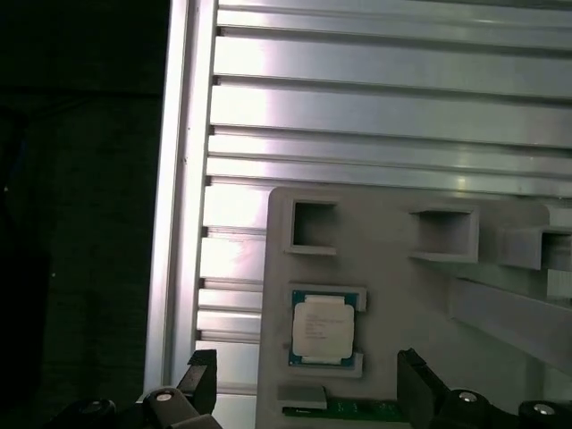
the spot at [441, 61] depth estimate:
11.0 inches
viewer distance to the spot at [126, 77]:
44.0 inches
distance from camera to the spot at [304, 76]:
11.0 inches
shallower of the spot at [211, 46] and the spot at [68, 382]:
the spot at [211, 46]
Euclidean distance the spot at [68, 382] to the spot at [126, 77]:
38.1 inches
